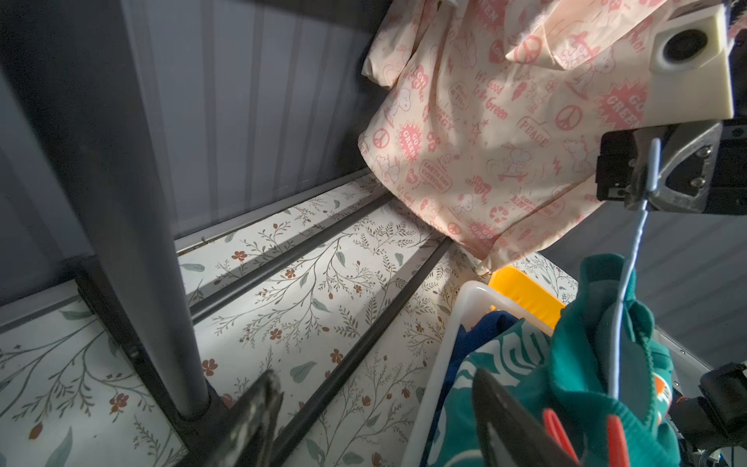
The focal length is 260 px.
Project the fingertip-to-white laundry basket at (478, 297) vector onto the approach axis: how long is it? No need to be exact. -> 227 millimeters
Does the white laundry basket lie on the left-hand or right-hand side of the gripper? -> right
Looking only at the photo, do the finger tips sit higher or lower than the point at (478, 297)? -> lower
